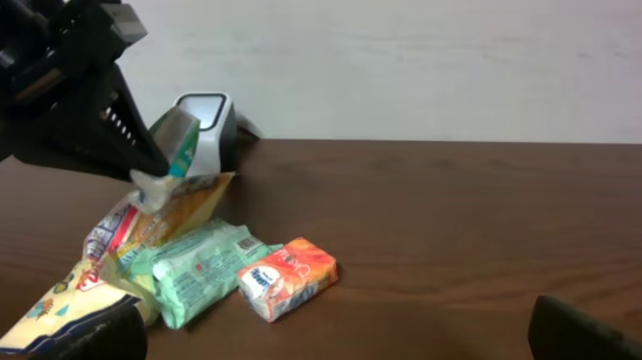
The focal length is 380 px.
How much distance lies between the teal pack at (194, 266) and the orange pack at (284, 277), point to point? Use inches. 2.9 inches.
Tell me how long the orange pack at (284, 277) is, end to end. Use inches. 3.0 inches.
